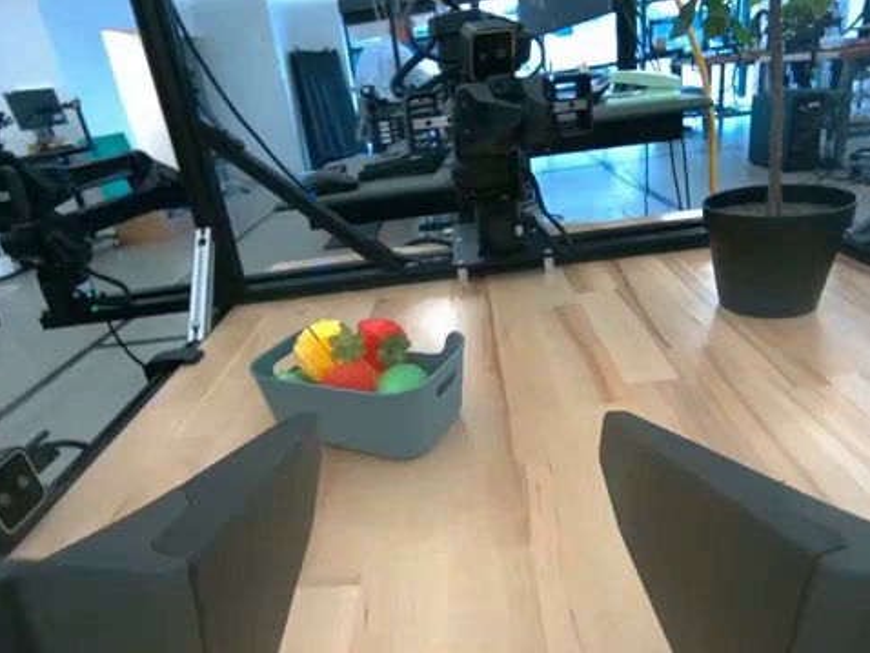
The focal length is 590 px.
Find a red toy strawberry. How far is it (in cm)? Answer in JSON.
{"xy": [388, 344], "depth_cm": 43.7}
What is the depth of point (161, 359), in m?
0.629
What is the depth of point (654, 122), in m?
0.996
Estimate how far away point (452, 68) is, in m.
0.595
